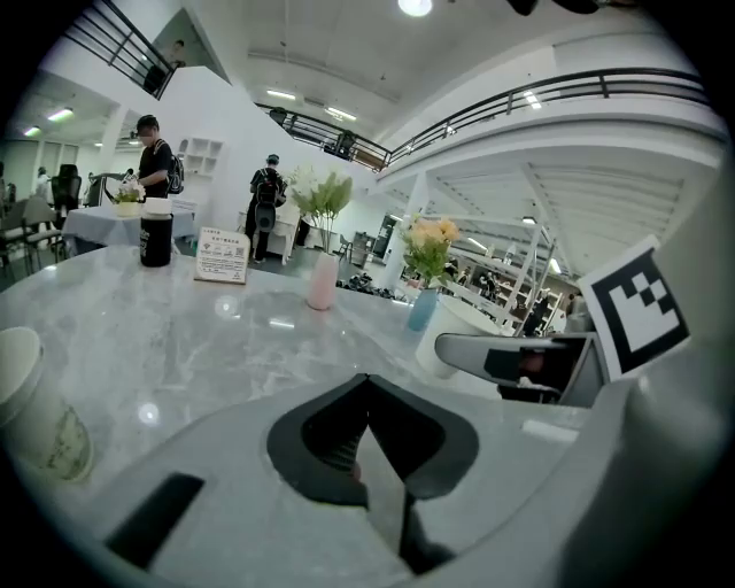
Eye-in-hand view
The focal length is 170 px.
Operator: How far from the spot at pixel [487, 433] is the spot at pixel [363, 161], in cm?
Robot: 594.7
Operator: am i right that the spot at pixel [481, 354] is further from camera than the spot at pixel [264, 209]
Robot: No.
Operator: Need to know if the spot at pixel [226, 249] is further from the camera than the spot at pixel [284, 331].
Robot: Yes.
Operator: What depth would a depth sensor at the camera report for the spot at pixel [487, 433], in cm?
Robot: 18.3
Operator: Judging from the image, how far is the spot at pixel [284, 331] from the spot at pixel [353, 326], in cm?
Robot: 14.6
Operator: From where the camera is, is the spot at pixel [363, 161] the more distant one compared to the spot at pixel [353, 326]?
Robot: Yes.
